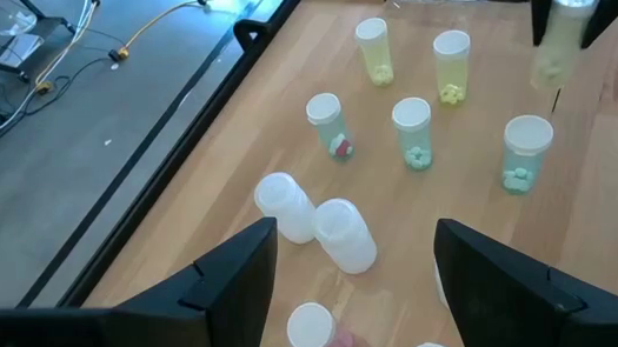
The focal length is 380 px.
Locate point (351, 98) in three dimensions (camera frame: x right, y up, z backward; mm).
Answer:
(42, 74, -372)

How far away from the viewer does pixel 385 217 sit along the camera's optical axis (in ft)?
0.967

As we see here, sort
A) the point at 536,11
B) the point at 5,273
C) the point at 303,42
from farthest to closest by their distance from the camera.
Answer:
the point at 5,273
the point at 303,42
the point at 536,11

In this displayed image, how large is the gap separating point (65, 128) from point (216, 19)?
1155mm

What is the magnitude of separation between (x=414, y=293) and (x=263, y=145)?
37.0 cm

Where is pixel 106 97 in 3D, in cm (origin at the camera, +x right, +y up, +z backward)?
(-125.9, 47.6, -240.3)

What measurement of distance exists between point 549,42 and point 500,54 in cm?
9.0

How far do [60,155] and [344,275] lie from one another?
242.7cm

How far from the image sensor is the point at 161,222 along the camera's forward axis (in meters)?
0.558

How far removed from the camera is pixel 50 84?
2.711 metres

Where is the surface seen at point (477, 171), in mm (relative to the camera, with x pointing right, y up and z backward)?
(130, 2, -290)

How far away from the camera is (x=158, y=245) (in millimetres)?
537

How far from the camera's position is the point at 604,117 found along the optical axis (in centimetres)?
43.0

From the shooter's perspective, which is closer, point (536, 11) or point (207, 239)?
point (536, 11)

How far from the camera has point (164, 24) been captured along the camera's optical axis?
267.7cm

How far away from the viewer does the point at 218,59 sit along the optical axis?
2248 millimetres

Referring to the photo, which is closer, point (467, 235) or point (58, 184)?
point (467, 235)

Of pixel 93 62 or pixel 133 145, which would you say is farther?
pixel 93 62

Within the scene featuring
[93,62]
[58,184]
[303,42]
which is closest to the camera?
[303,42]

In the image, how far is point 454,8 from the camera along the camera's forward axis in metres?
0.392

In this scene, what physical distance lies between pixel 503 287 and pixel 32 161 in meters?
2.761

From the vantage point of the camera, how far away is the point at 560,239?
1.236ft

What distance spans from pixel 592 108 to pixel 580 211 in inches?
5.52
